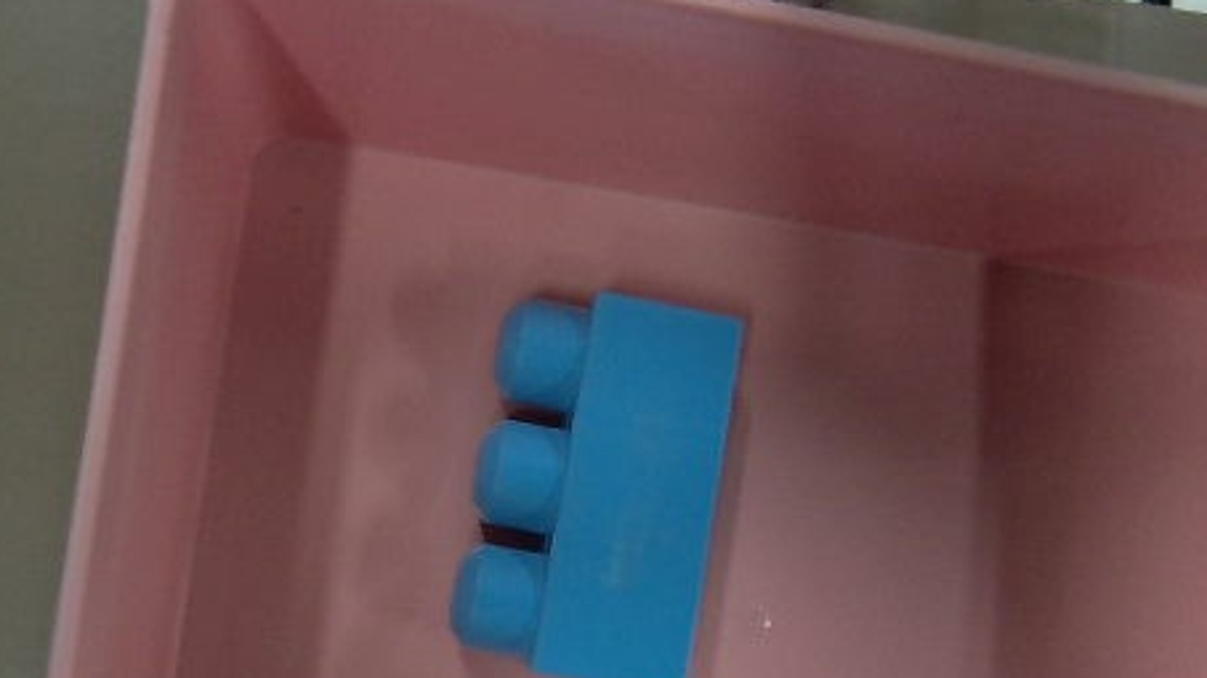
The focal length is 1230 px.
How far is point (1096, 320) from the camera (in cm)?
38.2
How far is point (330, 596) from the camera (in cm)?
35.9
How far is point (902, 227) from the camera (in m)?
0.367
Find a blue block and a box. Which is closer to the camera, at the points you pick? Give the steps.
Blue block: pixel (618, 490), depth ≈ 33.2 cm
Box: pixel (1014, 599), depth ≈ 38.2 cm
Depths: 33.2 < 38.2
Closer: blue block
